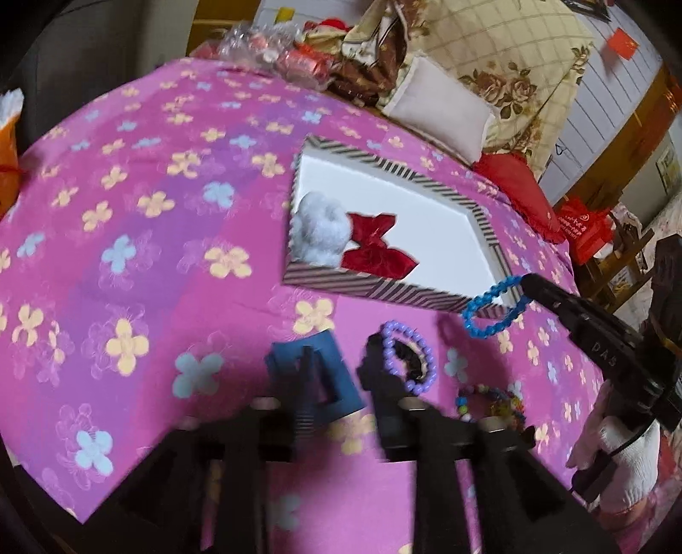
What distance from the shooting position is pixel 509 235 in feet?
1.698

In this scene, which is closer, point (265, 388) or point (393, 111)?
point (265, 388)

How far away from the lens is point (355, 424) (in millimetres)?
184

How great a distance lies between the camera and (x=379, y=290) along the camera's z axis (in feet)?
0.777

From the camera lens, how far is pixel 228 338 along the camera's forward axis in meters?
0.183

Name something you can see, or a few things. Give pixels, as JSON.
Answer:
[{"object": "blue bead bracelet", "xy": [489, 310]}, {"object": "purple bead bracelet", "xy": [408, 353]}]

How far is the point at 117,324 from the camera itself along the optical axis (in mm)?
147

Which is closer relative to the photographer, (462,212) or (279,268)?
(279,268)

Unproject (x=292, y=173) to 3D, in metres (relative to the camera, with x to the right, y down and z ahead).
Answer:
(-0.064, -0.148, 0.316)

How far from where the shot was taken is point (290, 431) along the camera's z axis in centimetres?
7.2

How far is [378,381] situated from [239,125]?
0.430 metres

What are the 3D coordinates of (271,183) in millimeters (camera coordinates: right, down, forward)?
(-84, -124, 291)

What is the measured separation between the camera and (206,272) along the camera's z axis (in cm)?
20.3

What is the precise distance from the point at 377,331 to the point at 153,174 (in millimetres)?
309

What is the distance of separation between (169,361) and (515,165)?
3.606 ft

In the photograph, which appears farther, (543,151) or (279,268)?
(543,151)

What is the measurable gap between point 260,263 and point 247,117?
0.318 metres

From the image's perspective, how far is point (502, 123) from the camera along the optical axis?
0.797 m
